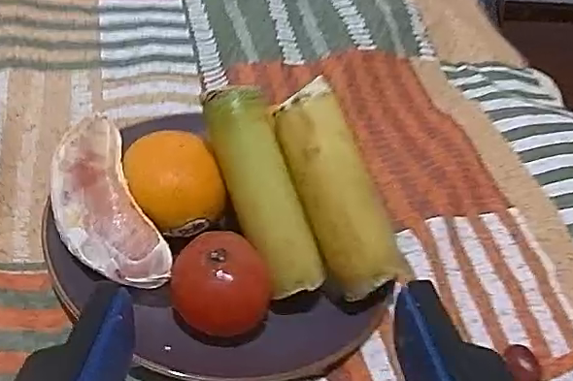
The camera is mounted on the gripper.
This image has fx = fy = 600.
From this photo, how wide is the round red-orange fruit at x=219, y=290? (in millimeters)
47 mm
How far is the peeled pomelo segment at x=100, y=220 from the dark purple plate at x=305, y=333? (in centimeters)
The distance is about 11.8 cm.
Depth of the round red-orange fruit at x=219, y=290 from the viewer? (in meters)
Around 0.262 m.
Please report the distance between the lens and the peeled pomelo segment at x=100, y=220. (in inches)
I'd estimate 11.5 in.
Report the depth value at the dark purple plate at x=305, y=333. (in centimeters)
The dark purple plate at x=305, y=333 sits about 28.8 cm away.
